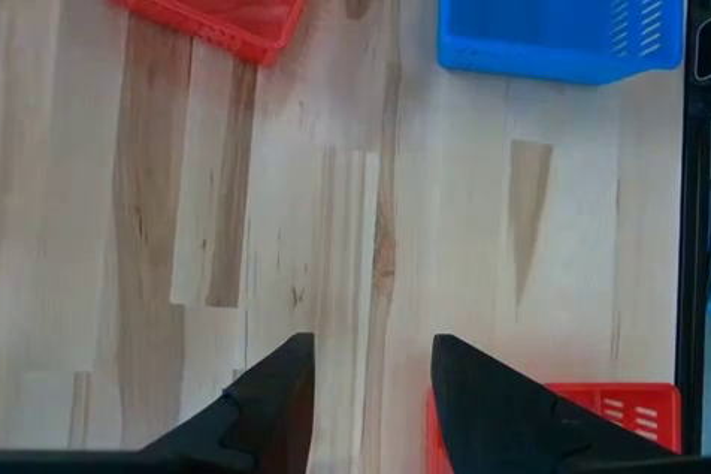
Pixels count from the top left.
Operator: On which side should I place a label so it stays clear of the blue basket at (505, 47), left or right? Return JSON.
Robot: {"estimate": "left"}
Operator: If the camera panned right, would the blue basket at (505, 47)'s distance from the centre of the view grow? Return JSON.
Robot: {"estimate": "no"}
